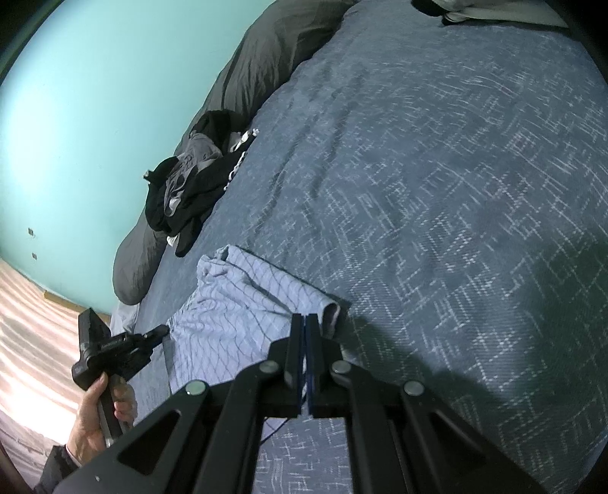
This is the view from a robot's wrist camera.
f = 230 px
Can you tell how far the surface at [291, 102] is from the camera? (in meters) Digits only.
0.426
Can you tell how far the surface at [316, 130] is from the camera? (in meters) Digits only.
0.264
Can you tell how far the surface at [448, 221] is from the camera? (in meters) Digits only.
0.105
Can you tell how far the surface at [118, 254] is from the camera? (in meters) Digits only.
1.035
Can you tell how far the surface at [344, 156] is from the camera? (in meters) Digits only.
0.199
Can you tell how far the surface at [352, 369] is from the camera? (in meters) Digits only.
0.076
